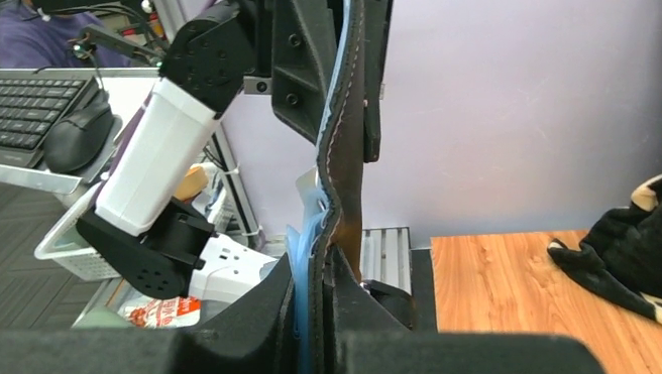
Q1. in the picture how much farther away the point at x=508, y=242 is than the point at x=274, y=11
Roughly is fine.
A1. 53 cm.

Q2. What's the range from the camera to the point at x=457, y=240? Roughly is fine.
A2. 76 cm.

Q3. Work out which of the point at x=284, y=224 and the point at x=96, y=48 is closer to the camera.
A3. The point at x=284, y=224.

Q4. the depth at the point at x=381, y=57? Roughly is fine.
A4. 20 cm.

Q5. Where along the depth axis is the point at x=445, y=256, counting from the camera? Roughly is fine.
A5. 74 cm.

